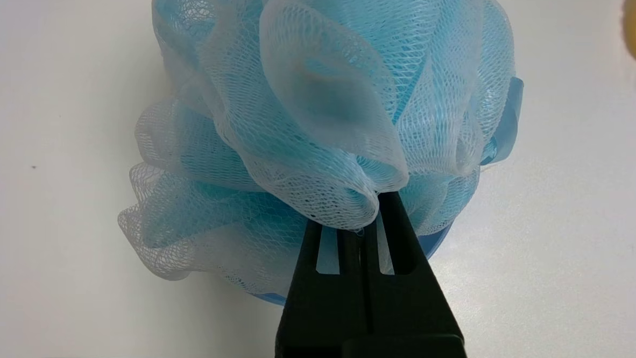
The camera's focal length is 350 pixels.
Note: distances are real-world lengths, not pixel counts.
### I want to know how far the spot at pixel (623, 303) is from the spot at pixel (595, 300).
Around 20 mm.

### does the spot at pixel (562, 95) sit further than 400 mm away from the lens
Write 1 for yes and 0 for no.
0

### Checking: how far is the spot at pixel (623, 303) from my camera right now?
Around 251 mm.

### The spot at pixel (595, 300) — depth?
Around 251 mm.

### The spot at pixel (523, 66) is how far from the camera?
Around 253 mm.

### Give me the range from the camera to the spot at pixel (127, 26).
Around 265 mm.

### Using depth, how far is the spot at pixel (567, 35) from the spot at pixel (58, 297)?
Around 430 mm.

